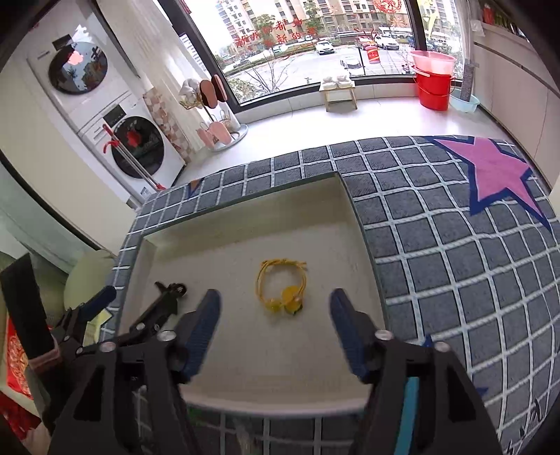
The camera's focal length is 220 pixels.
Camera-to-surface at (397, 211) range? Roughly is fine. Tell me briefly.
Roughly 20 cm.

Seen from the camera, which is farther off, the surface at (237, 207) or the grey checked mat at (437, 245)? Tell me briefly.
The surface at (237, 207) is the more distant one.

Which is further into the scene, the shallow cream tray at (356, 217) or the surface at (130, 288)? Tell me briefly.
That would be the surface at (130, 288).

